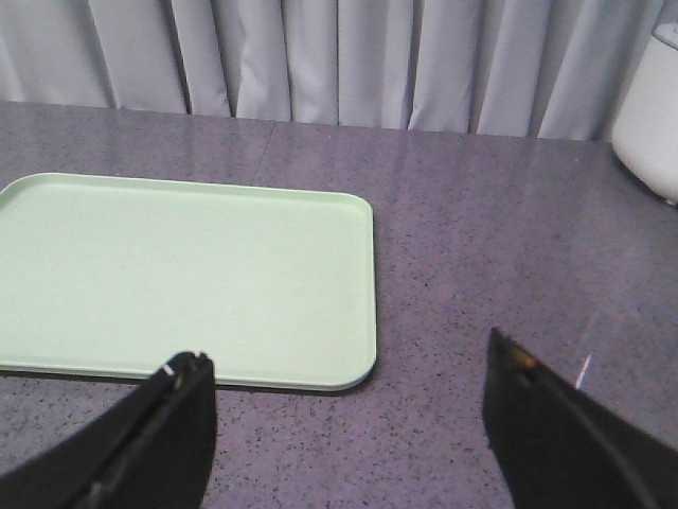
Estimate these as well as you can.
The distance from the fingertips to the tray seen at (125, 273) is 37.9 cm.
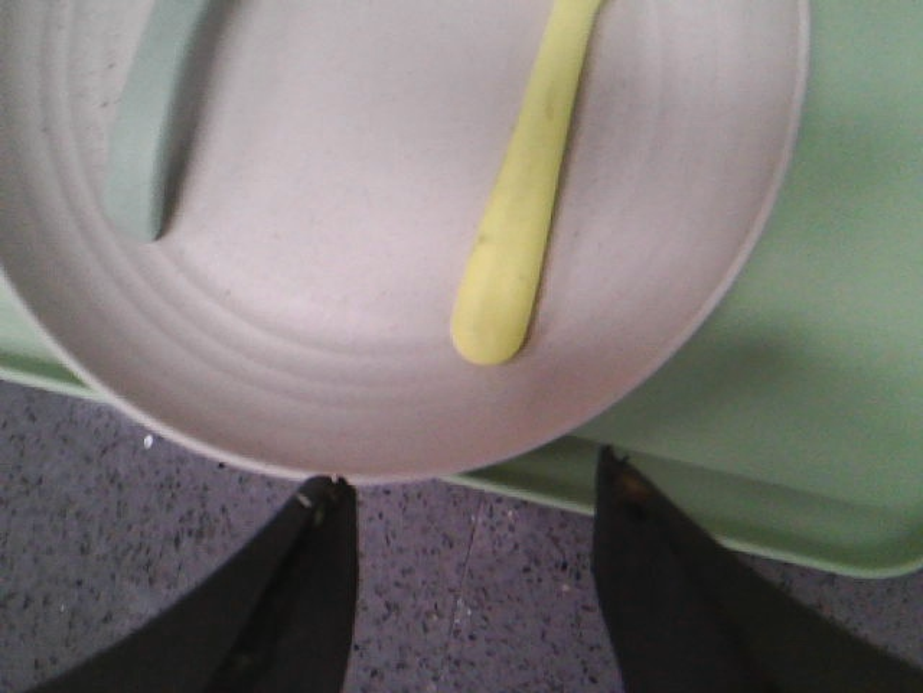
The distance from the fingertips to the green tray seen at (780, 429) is 13.7 cm.
